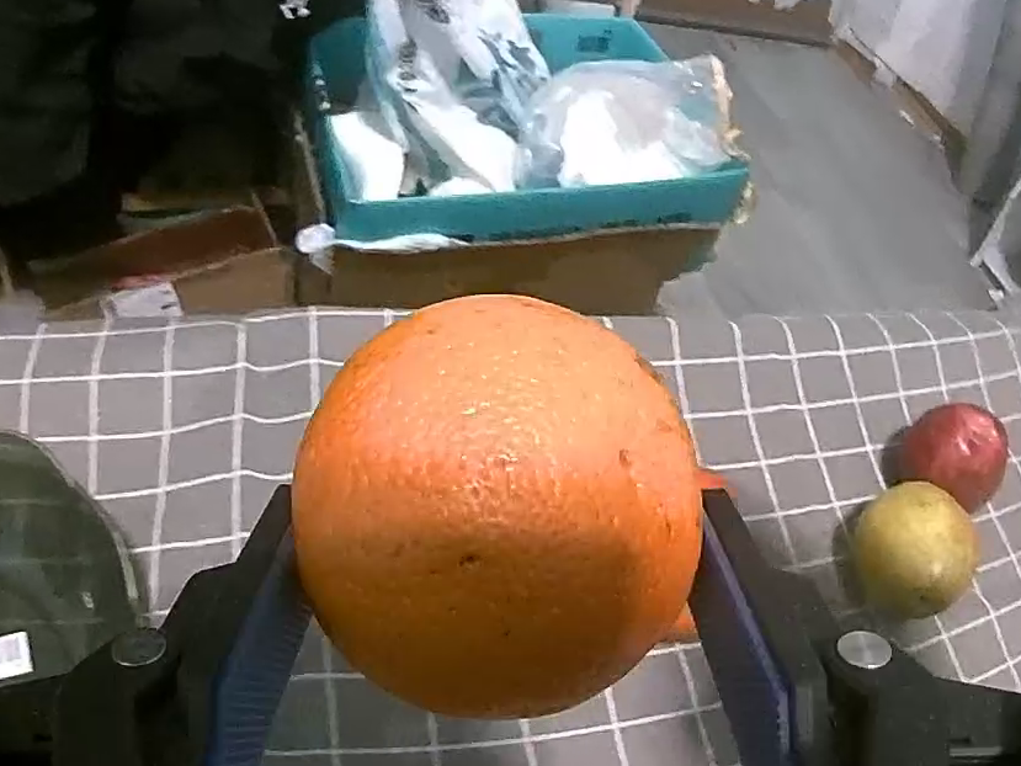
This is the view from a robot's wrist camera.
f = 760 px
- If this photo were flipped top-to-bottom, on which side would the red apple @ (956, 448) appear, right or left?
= right
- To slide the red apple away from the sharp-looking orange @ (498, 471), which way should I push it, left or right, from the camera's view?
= right
